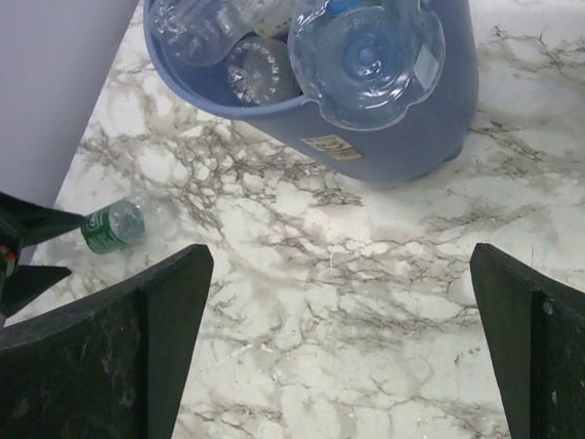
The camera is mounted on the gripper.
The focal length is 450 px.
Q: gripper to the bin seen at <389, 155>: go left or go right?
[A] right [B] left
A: [A]
